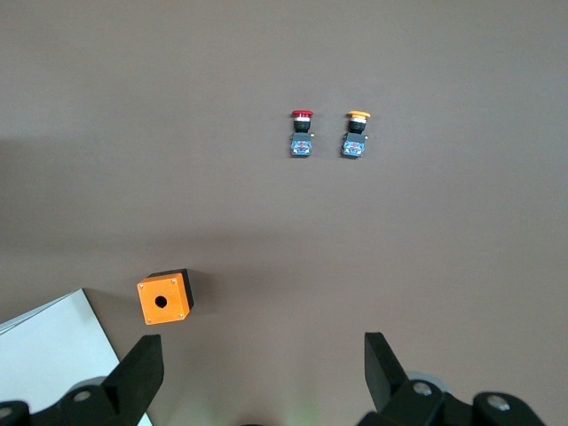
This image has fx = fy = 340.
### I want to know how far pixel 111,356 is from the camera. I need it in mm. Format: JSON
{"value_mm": 667}

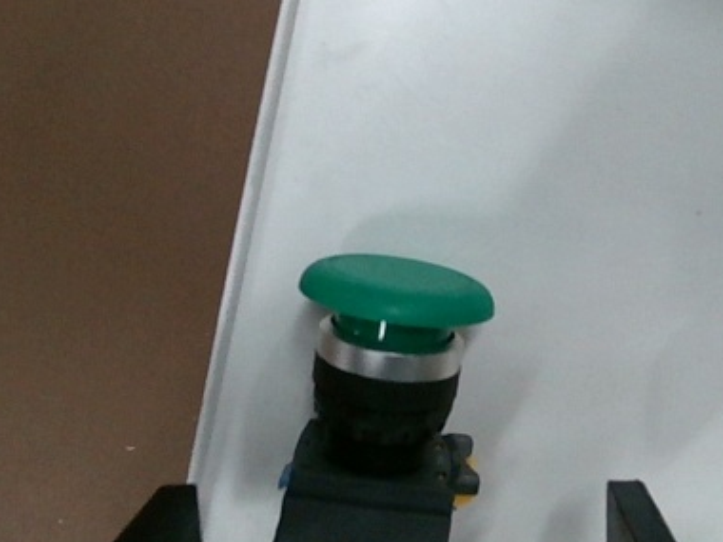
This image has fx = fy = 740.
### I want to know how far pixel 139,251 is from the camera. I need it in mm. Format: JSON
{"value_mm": 253}

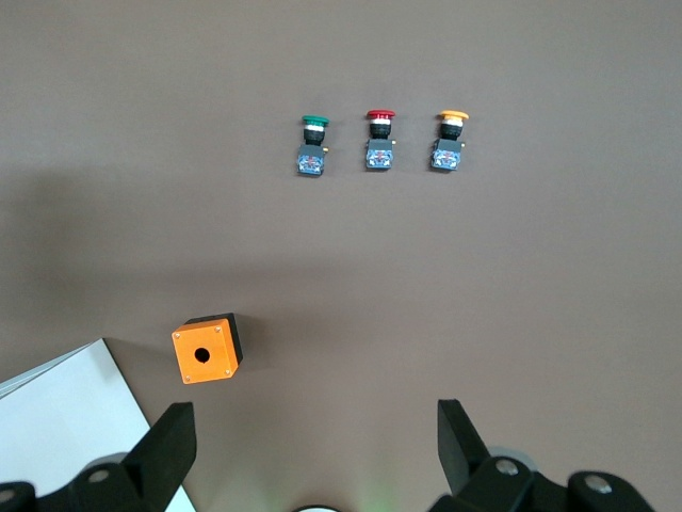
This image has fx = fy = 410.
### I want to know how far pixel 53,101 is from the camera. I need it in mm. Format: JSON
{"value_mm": 581}

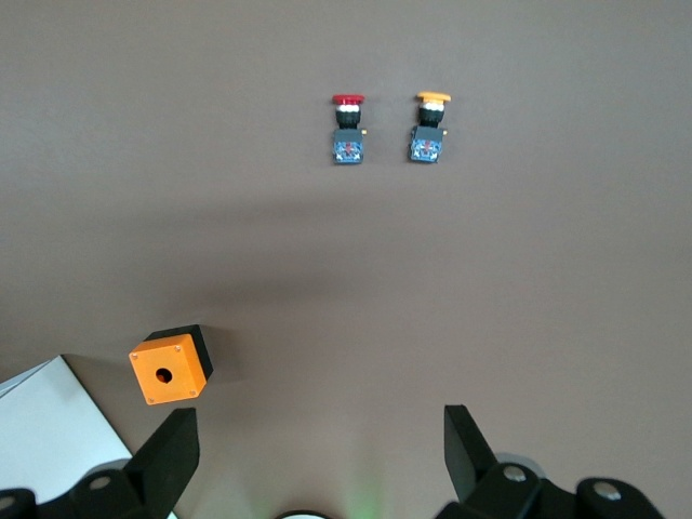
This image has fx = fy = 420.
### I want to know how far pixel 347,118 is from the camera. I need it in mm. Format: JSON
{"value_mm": 484}

